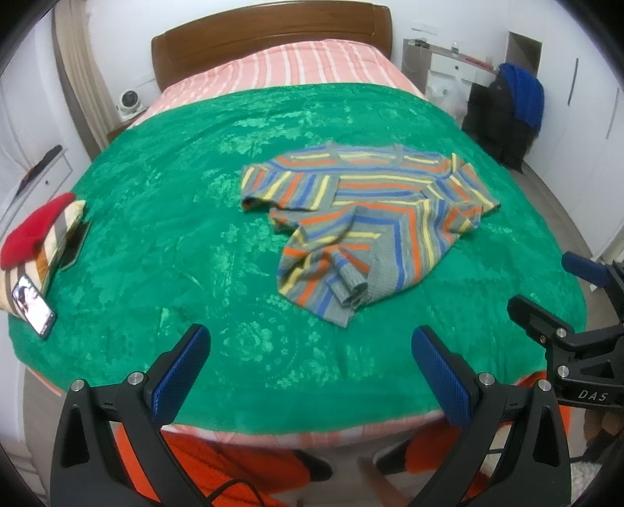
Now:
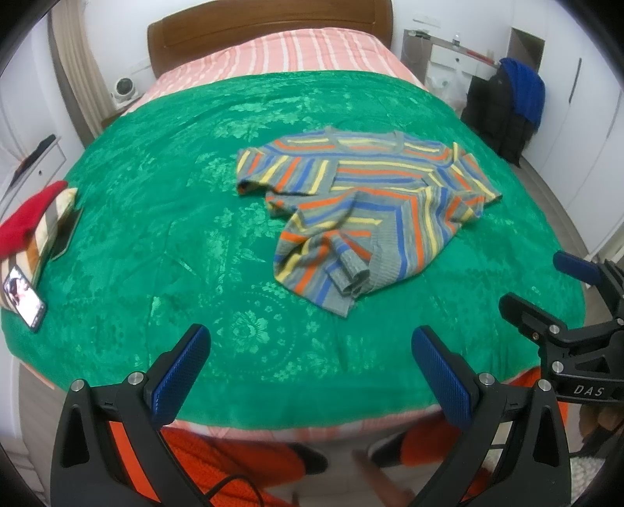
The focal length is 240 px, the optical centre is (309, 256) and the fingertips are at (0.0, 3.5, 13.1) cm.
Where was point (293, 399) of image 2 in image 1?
[296, 406]
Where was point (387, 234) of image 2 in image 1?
[386, 248]
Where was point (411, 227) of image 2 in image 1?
[408, 240]
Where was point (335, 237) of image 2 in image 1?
[334, 252]
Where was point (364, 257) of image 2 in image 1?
[362, 270]
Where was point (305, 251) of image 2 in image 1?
[307, 265]
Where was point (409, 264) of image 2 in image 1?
[407, 276]
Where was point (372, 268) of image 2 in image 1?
[370, 281]
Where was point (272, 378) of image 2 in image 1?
[276, 385]
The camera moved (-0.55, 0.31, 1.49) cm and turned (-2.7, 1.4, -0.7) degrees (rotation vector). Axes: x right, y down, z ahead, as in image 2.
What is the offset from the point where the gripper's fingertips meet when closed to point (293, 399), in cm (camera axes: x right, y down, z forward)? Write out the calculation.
Match in image 1: (296, 406)
Lens distortion: too large to triangulate
Depth by eye ~ 21.4 cm
Right of the camera ~ -1.6 cm
Down from the camera ~ 14.7 cm
From the fingertips = (right, down, depth) - fingertips = (-1.6, 14.7, 21.4) - (0.0, 3.5, 13.1) = (-1.6, 11.2, 8.3) cm
Between the fingers? no
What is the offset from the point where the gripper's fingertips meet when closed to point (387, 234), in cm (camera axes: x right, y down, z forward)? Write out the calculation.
Match in image 1: (386, 248)
Lens distortion: small
With the camera's turn undone = (386, 248) rotated by (2.7, -1.4, 0.7) degrees = (380, 238)
Shift in x = 380 - 387 = -7 px, too small to triangulate
Depth by eye ~ 29.3 cm
Right of the camera ~ 10.1 cm
Down from the camera ~ -2.7 cm
From the fingertips = (right, down, depth) - fingertips = (10.1, -2.7, 29.3) - (0.0, 3.5, 13.1) = (10.1, -6.2, 16.2) cm
Between the fingers? no
